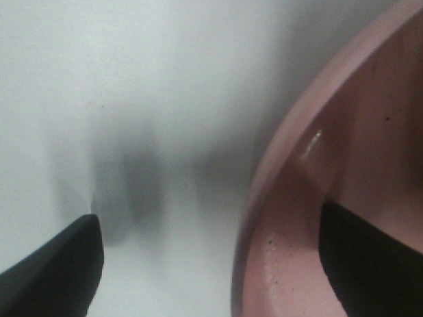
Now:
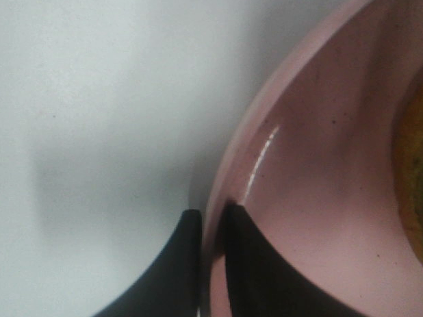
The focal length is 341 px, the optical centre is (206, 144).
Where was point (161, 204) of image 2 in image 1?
[210, 192]
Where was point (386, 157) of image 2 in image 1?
out of view
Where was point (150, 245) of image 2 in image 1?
[199, 234]
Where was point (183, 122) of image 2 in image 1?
[229, 107]
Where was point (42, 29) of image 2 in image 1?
[87, 18]
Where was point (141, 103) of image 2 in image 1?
[187, 88]
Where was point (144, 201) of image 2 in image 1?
[192, 190]
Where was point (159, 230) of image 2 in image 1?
[208, 219]
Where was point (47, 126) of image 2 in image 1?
[96, 116]
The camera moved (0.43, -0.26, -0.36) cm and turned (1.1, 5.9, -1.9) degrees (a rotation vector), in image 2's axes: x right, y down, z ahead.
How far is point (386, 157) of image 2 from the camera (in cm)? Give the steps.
In image 1: out of view, so can't triangulate
Estimated depth ≈ 12.6 cm
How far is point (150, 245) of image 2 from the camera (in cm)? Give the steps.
In image 1: (199, 234)
Lens distortion: small
With the camera's turn undone = (199, 234) rotated by (-1.1, -5.9, 1.9) degrees = (160, 241)
Shift in x = 160 - 150 = 10 px
Pixels from centre = 160 - 206 = -46 px
Depth = (focal length × move right - pixels from centre × move ahead) / shift = (341 × 0.43 - (-46) × (-0.36)) / 10 = (146.63 - 16.56) / 10 = 130.07 / 10 = 13.0 cm
